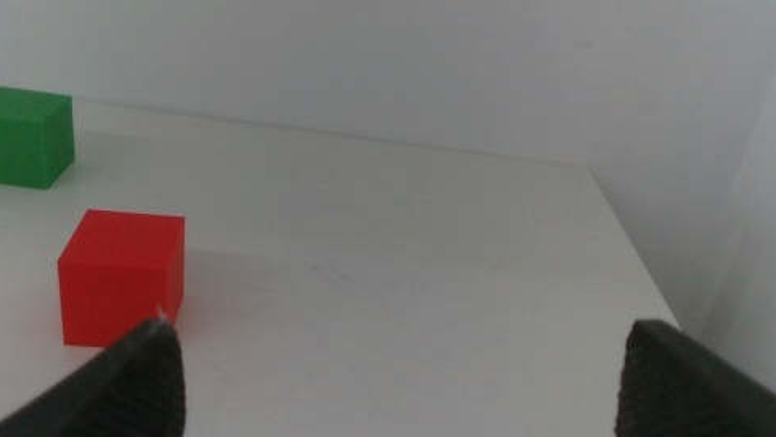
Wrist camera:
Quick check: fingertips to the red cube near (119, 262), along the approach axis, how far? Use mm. 210 millimetres
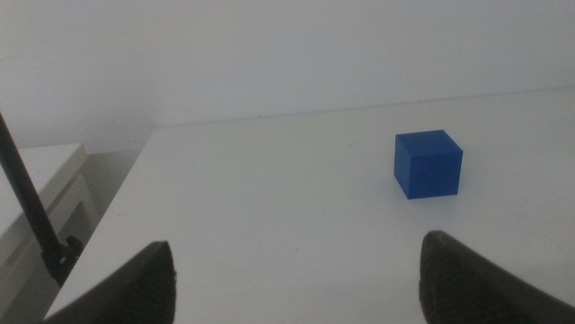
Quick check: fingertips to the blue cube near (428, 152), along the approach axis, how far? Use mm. 256 millimetres
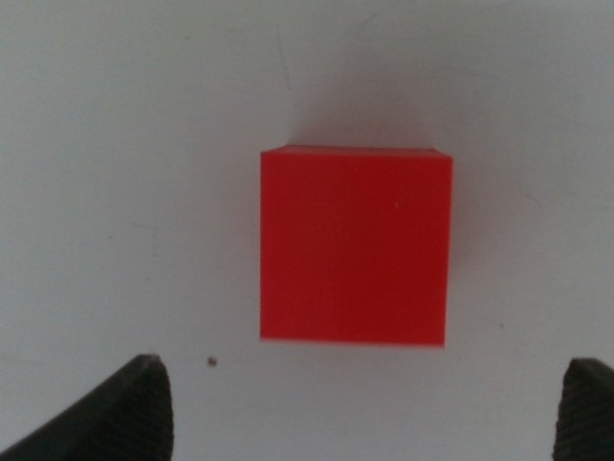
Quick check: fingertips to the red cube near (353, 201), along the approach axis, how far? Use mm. 57 millimetres
